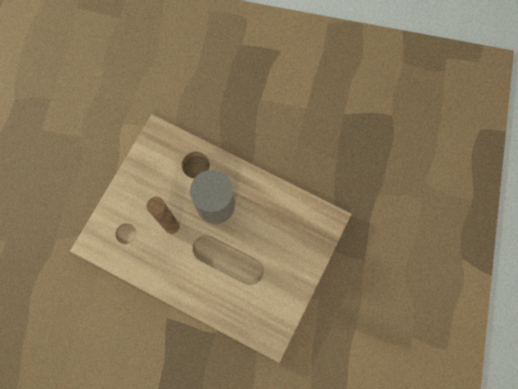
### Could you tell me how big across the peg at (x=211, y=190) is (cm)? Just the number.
2.7

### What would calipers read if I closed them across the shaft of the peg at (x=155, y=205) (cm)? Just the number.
1.1

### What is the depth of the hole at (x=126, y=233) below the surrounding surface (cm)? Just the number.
0.5

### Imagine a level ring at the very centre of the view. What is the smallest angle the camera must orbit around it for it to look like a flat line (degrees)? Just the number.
76

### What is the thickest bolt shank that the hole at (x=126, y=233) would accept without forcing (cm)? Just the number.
1.4

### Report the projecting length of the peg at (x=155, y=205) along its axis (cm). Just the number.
6.6

